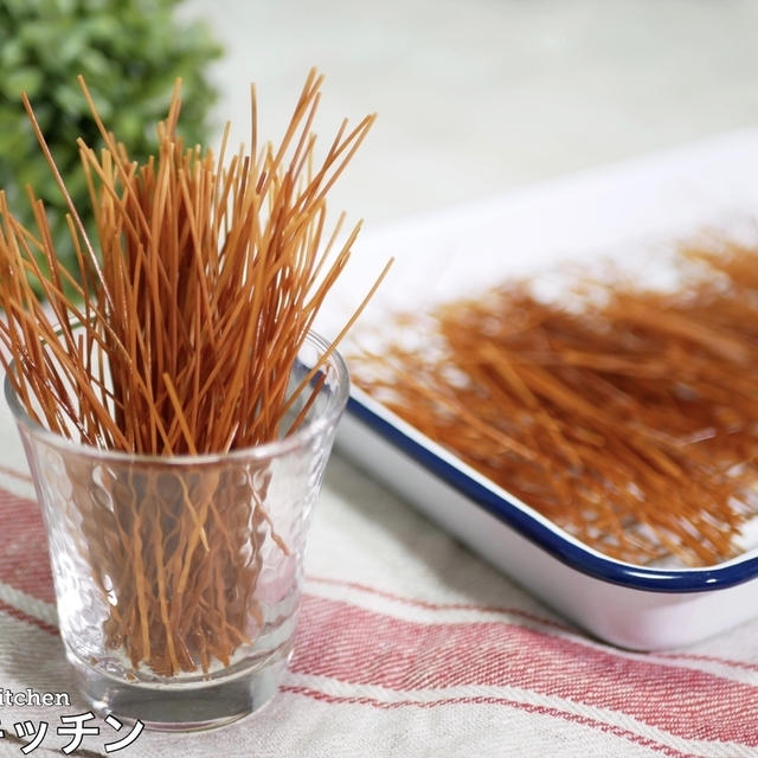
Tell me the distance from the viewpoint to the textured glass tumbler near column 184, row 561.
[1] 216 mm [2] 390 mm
[2] 390 mm
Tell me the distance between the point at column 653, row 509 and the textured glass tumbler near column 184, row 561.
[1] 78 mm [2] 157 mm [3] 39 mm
[2] 157 mm
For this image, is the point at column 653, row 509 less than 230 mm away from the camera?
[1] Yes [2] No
[2] No
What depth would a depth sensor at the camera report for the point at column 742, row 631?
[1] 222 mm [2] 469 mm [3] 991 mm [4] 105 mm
[2] 469 mm
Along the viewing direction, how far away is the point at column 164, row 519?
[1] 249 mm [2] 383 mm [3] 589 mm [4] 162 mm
[2] 383 mm
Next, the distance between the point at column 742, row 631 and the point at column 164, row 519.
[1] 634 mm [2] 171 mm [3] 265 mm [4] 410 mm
[2] 171 mm
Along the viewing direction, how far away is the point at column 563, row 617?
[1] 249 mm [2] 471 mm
[2] 471 mm
